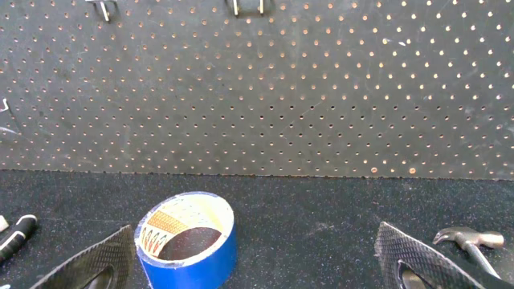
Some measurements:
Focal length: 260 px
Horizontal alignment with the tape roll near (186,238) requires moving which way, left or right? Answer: Left.
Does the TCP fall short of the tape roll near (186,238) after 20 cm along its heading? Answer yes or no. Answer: No.
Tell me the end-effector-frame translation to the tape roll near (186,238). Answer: 7.9 cm to the left, then 15.4 cm down, then 13.5 cm forward.
